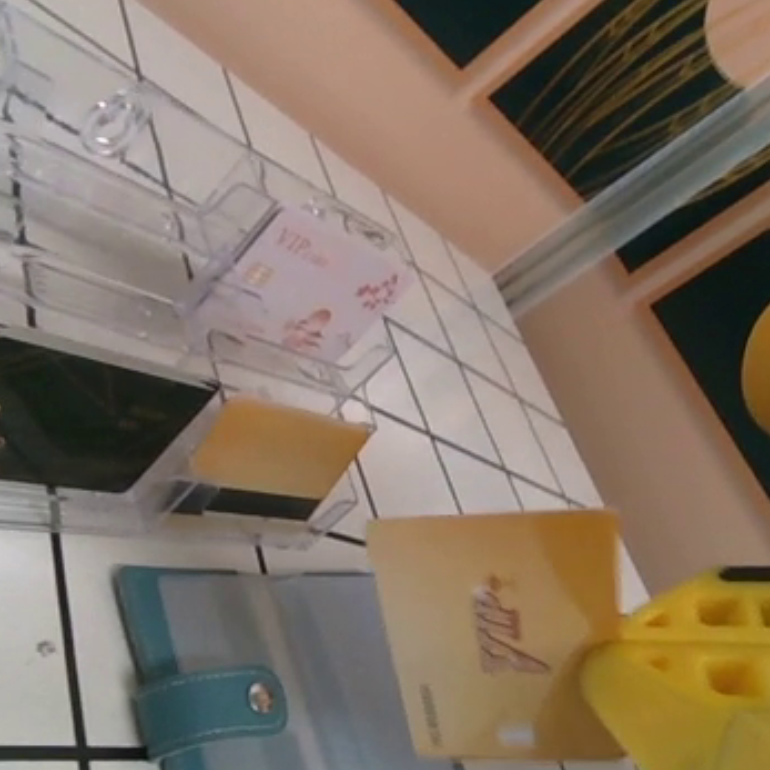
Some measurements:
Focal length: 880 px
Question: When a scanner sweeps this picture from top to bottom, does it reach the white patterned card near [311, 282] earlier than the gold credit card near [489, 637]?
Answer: yes

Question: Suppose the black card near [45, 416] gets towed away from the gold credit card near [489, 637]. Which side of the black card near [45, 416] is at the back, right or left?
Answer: right

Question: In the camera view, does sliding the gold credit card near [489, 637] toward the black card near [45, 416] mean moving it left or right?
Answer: left

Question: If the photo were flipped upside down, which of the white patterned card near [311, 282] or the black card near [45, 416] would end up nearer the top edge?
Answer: the black card

